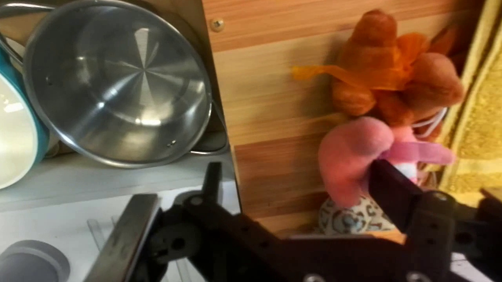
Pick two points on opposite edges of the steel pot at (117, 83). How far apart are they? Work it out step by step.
Real size ≈ 13.0 cm
Edges: (25, 87), (208, 79)
Apparent size = √((208 - 25)² + (87 - 79)²) = 183 px
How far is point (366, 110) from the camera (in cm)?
14.5
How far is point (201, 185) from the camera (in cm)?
20.2
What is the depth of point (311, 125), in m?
0.180
